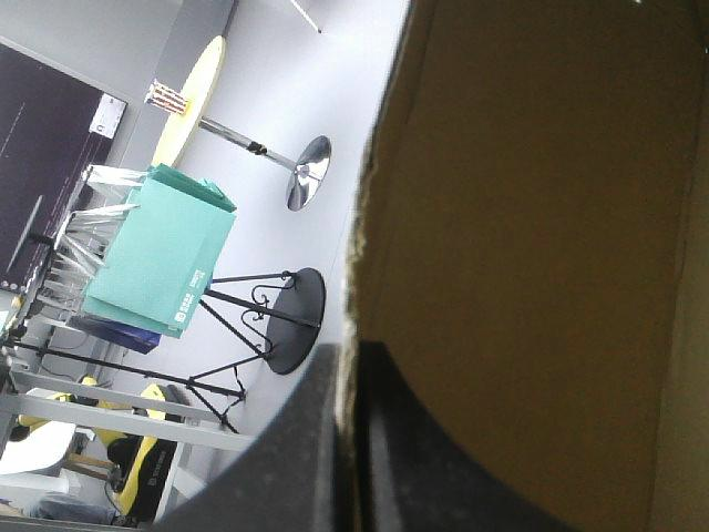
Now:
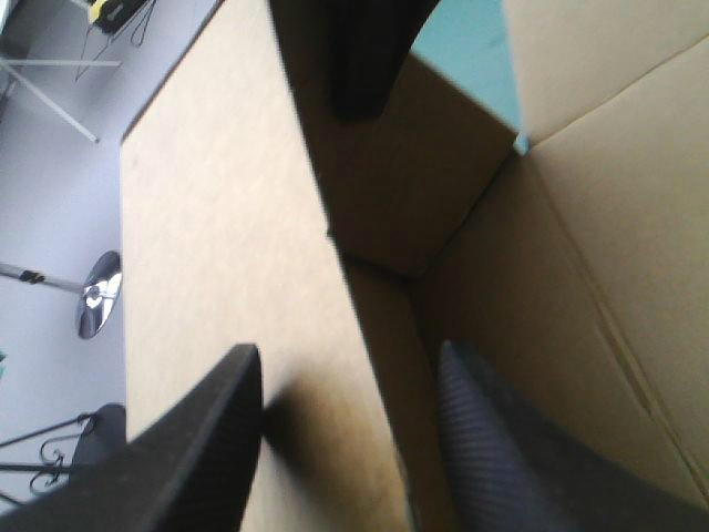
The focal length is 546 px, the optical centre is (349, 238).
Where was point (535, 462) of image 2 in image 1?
on the gripper
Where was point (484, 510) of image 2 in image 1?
on the gripper
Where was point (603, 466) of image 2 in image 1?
on the gripper
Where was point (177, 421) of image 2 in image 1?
on the gripper
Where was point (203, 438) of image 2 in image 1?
on the gripper
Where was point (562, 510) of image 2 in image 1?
on the gripper
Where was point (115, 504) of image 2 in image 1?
on the gripper
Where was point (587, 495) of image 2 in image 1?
on the gripper
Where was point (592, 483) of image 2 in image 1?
on the gripper
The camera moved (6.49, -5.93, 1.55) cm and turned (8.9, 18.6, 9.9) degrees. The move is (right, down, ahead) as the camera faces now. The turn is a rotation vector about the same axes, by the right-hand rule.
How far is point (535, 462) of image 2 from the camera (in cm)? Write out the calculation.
In image 1: it moves with the camera, so can't triangulate
Depth ≈ 7.3 cm
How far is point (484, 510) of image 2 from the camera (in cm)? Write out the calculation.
In image 1: it moves with the camera, so can't triangulate
Depth ≈ 8.7 cm
